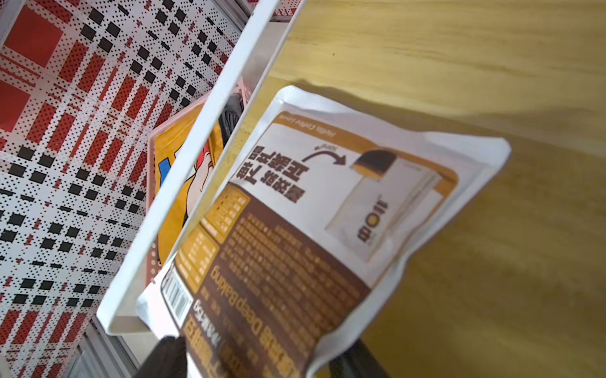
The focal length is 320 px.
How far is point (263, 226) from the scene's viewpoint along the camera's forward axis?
11.0cm

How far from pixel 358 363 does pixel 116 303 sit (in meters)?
0.12

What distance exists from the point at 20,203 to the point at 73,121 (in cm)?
16.6

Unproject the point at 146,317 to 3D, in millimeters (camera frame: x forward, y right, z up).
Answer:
(136, -70, -53)

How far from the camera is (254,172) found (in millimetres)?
125

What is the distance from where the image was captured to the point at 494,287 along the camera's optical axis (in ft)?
0.33

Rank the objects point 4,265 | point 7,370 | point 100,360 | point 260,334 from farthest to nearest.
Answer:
point 100,360 > point 4,265 > point 7,370 > point 260,334

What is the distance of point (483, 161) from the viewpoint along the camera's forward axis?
0.10 m

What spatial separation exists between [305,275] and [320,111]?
0.217 feet

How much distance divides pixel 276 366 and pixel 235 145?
98 millimetres

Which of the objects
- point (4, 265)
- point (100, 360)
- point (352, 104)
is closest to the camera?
point (352, 104)

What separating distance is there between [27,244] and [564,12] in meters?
0.75

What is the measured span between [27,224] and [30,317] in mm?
192

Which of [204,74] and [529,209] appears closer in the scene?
[529,209]

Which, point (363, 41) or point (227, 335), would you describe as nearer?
point (227, 335)

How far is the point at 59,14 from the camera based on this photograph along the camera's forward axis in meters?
0.47

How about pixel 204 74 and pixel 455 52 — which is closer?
pixel 455 52

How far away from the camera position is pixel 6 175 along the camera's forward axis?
479 millimetres

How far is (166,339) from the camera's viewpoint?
9.1cm

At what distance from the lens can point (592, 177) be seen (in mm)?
98

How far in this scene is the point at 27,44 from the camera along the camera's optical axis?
0.45 metres

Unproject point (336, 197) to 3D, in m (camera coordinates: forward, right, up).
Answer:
(0.105, 0.010, -0.002)

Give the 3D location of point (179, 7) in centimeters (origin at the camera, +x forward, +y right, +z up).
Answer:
(64.0, -26.5, 36.1)
